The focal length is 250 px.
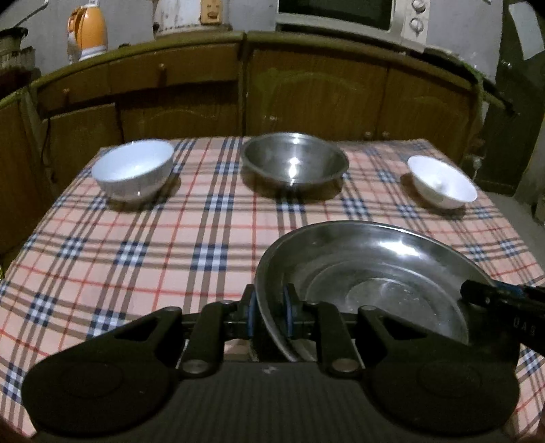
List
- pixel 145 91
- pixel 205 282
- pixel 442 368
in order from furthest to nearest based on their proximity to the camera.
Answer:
1. pixel 145 91
2. pixel 205 282
3. pixel 442 368

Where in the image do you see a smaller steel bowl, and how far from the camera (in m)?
(295,164), 0.425 m

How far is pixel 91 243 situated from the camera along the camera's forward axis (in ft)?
0.911

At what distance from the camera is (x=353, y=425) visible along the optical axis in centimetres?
3.8

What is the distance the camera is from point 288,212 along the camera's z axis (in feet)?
1.133

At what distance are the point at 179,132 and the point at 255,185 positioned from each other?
419 millimetres

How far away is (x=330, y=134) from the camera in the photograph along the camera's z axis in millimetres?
666

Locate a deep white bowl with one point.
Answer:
(135,172)

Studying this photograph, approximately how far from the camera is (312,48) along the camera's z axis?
1.669 ft

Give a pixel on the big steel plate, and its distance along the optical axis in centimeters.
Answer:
(368,283), 20.3 centimeters

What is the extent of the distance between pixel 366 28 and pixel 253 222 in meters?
0.659

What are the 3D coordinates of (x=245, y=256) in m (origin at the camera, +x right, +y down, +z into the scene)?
(-0.029, 0.026, 0.286)

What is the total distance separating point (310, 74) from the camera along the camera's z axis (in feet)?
1.824

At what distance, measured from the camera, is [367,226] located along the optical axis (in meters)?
0.228

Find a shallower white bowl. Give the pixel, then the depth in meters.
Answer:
(441, 182), 0.419 meters

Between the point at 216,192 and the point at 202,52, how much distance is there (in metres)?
0.412

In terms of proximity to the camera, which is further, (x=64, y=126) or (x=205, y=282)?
(x=64, y=126)

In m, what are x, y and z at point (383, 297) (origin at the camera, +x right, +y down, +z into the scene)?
(0.093, 0.054, 0.192)

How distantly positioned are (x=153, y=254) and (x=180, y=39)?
1.850 ft

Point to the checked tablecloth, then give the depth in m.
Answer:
(153, 245), 0.287 m

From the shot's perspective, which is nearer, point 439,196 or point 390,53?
point 439,196

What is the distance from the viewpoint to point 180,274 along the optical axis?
26.1cm
